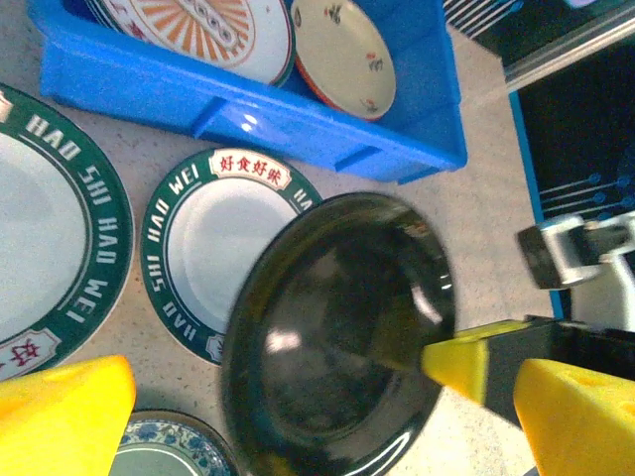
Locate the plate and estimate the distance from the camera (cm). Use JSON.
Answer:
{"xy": [337, 338], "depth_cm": 20.6}

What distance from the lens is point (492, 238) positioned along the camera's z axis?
0.595 m

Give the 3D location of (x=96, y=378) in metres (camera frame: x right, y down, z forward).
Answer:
(-0.046, 0.029, 0.080)

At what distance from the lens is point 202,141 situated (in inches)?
12.60

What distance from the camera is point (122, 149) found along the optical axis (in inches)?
10.98

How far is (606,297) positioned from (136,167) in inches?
12.46

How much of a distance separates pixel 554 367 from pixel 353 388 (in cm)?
14.4

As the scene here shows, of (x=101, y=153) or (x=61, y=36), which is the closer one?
(x=61, y=36)

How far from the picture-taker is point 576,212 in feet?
2.343

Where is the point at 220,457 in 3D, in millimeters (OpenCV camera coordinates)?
(-66, 151, 263)

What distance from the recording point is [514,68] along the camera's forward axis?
0.780 metres

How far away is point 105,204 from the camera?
0.252 meters

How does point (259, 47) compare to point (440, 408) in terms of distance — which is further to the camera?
point (440, 408)

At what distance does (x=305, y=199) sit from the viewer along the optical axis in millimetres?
359

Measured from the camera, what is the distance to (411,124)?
1.434ft

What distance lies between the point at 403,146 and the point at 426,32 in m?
0.195

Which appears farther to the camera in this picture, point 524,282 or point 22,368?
point 524,282

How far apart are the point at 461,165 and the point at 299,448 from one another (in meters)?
0.304
